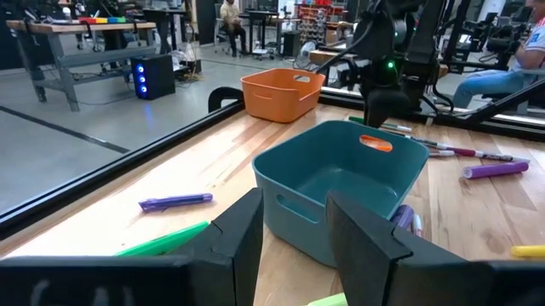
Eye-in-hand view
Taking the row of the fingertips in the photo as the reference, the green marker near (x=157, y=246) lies below it.
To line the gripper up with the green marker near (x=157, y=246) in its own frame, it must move 123 mm down.
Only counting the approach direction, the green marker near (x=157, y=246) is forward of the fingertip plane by 127 mm.
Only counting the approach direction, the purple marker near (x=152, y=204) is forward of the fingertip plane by 196 mm.
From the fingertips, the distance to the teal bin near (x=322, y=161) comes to 319 mm.
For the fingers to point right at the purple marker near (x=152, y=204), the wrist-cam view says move down.
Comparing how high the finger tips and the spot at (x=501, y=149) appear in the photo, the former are lower.
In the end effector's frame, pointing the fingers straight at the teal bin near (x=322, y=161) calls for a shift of 62 mm right and 98 mm down.
